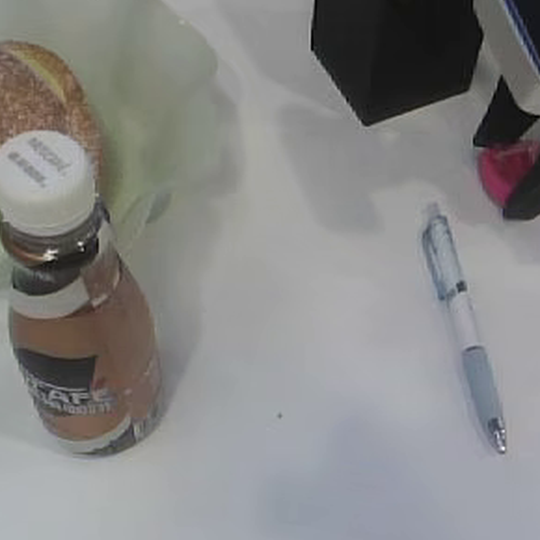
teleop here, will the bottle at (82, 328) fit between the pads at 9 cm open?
Yes.
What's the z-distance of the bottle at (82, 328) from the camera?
Around 33.9 cm.
